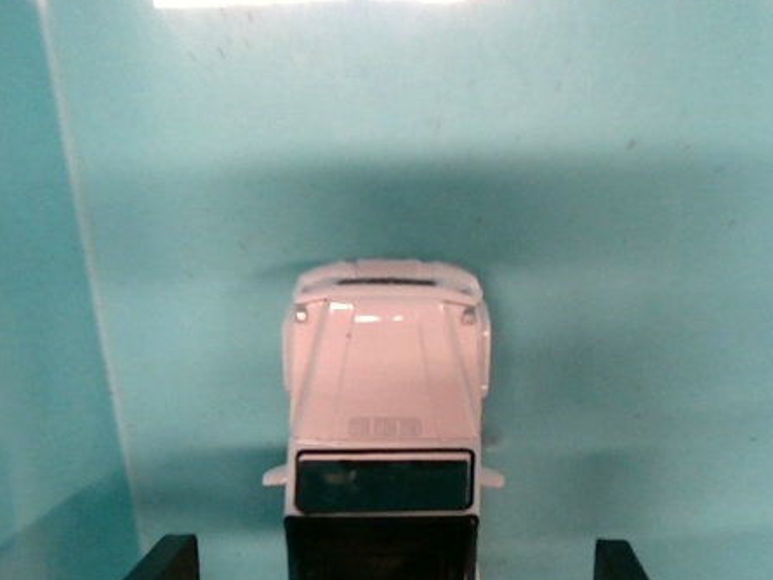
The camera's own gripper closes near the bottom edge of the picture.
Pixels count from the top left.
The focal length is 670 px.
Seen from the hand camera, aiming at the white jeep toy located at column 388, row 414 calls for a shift up.
